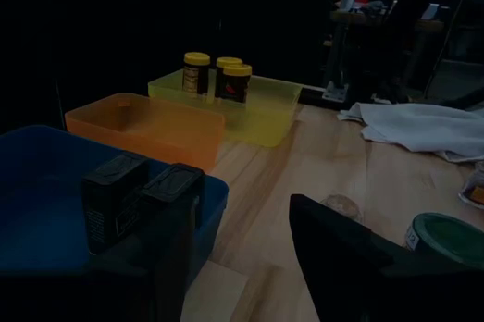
To get the orange tray at column 170, row 131 to the green-lidded jar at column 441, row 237, which way does it have to go in the frame: down or up? Format: JSON Answer: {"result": "down"}
Which way should someone move the green-lidded jar so it appears centred left-to-right in the photo, with the camera unchanged? Format: JSON Answer: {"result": "left"}
To line up with the orange tray at column 170, row 131, should the gripper sidestep left or right? Format: JSON Answer: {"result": "left"}
Is the orange tray at column 170, row 131 at a larger or smaller distance from the camera than the green-lidded jar? Say farther or closer. Format: JSON Answer: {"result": "farther"}
